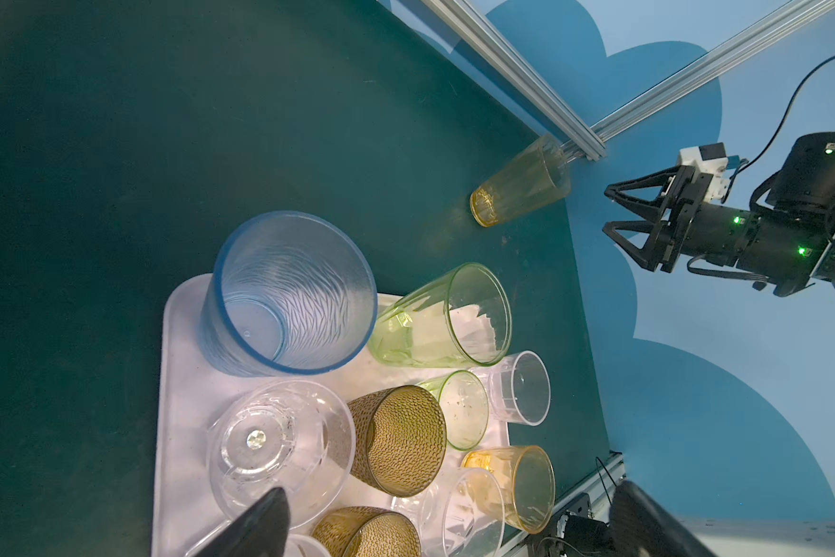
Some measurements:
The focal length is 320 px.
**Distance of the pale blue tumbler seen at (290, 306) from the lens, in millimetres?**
258 millimeters from the camera.

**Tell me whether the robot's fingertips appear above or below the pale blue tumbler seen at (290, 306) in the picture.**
In the picture, the robot's fingertips are below the pale blue tumbler seen at (290, 306).

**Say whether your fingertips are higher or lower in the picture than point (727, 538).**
The fingertips are higher in the picture.

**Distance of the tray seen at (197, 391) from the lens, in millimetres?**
233 millimeters from the camera.

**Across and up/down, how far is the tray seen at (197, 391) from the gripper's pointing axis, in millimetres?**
Aligning the claw with the tray seen at (197, 391) in the gripper frame takes 182 millimeters left and 63 millimeters down.

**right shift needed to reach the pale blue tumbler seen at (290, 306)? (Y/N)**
N.

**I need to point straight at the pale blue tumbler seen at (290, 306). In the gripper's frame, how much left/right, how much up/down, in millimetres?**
The gripper should go 126 millimeters left and 22 millimeters down.

